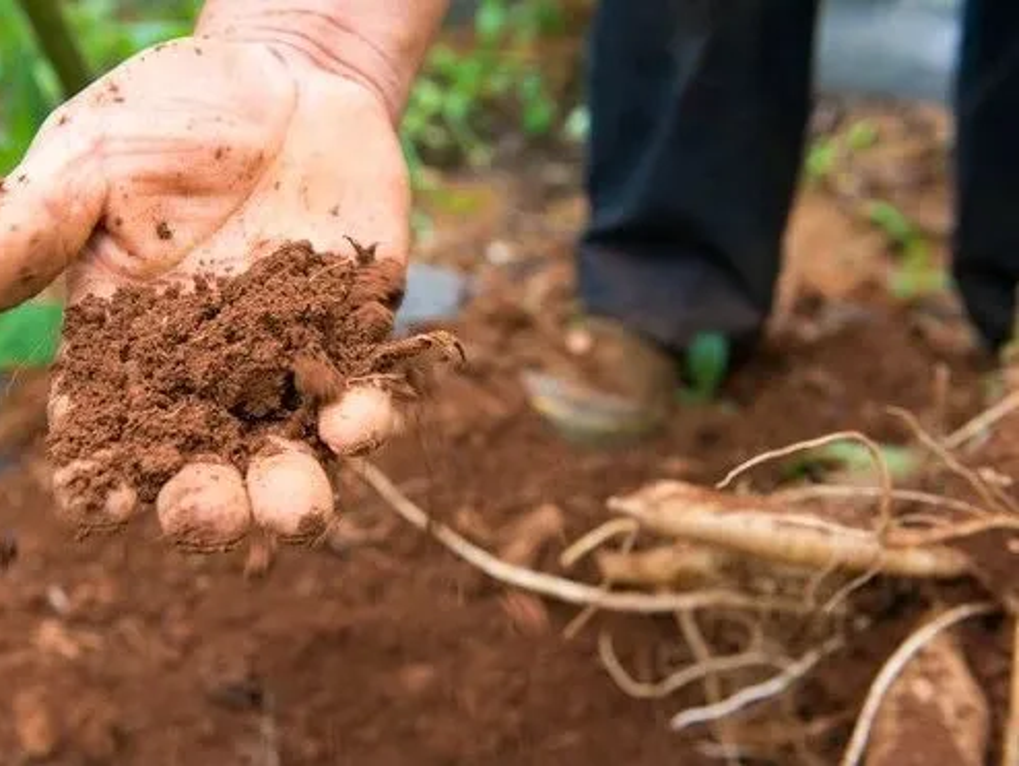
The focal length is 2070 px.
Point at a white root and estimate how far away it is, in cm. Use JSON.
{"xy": [553, 581], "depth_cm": 101.4}
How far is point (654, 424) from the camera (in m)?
1.22
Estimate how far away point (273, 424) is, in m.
0.83
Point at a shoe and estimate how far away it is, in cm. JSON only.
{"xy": [603, 385], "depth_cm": 124.7}
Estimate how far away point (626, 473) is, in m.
1.15
